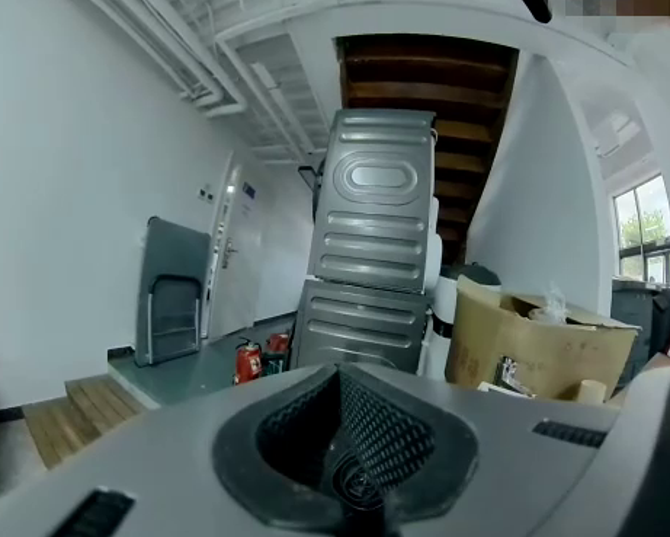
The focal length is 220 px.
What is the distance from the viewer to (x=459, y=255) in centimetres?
239.6

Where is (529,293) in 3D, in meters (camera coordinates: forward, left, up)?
(1.118, -1.219, -0.165)

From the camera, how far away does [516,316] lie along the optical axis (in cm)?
52.7

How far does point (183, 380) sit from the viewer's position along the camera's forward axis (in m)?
1.315

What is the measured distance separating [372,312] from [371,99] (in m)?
1.546

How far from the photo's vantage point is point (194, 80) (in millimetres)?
1236

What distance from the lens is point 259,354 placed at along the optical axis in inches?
45.54

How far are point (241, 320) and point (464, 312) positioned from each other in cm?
262.1

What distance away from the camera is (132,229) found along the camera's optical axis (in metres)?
1.221

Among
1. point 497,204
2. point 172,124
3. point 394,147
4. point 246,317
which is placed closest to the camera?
point 394,147

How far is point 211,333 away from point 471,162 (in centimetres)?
305.3

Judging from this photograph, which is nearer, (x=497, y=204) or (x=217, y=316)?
(x=497, y=204)

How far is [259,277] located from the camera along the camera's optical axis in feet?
9.840

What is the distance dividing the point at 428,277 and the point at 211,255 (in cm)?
209.2

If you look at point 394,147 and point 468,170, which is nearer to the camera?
point 394,147

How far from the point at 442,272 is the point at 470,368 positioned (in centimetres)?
89.1

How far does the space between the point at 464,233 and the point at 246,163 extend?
104.60 inches

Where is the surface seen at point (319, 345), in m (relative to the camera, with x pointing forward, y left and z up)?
(0.886, 0.066, -0.321)

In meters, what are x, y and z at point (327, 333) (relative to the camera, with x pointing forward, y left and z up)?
(0.883, 0.029, -0.269)

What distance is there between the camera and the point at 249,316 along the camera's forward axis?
2.871 m

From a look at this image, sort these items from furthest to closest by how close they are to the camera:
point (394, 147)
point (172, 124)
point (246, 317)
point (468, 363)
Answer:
1. point (246, 317)
2. point (172, 124)
3. point (394, 147)
4. point (468, 363)

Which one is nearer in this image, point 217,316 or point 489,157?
point 489,157

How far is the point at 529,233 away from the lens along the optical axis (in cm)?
116.5
